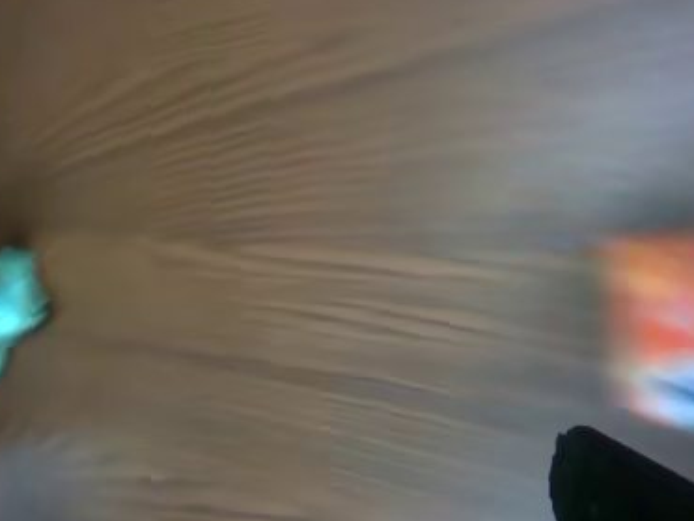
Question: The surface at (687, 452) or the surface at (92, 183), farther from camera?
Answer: The surface at (92, 183).

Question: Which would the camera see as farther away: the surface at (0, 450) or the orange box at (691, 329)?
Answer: The surface at (0, 450).

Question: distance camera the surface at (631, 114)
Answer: 281 millimetres.

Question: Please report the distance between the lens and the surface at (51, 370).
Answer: 474 millimetres.

